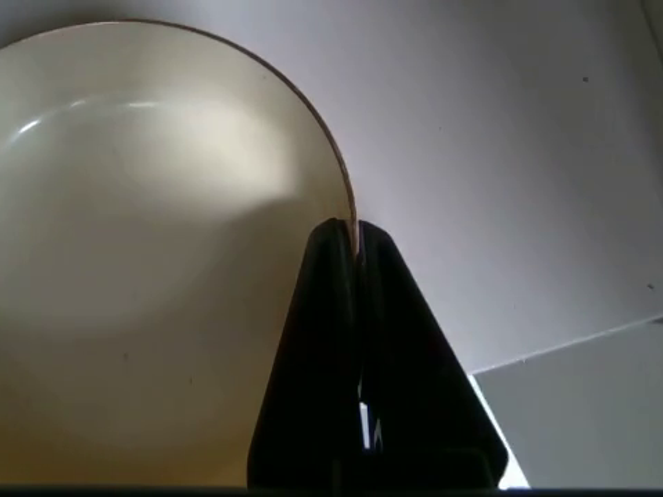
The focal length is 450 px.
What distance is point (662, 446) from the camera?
19.6 centimetres

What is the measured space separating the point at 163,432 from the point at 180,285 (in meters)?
0.049

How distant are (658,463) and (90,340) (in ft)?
0.793

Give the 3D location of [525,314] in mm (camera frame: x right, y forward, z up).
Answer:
(65, 155, -22)

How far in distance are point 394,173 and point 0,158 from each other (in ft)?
0.449

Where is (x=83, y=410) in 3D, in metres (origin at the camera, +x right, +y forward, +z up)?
(-0.082, 0.147, -0.054)

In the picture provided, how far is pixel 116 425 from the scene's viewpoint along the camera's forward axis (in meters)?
0.146

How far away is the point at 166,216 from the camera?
0.522 feet

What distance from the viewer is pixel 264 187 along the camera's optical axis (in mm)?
157

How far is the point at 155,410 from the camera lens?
148 mm

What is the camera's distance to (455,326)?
15.4cm

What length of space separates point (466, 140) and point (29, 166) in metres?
0.154

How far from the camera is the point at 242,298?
15.6 cm

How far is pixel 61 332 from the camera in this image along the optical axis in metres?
0.152

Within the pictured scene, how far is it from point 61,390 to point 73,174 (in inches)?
2.93

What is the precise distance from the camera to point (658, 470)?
0.677 feet

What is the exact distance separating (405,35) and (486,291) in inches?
3.81

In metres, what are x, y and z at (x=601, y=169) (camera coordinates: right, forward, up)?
(0.094, 0.160, 0.028)
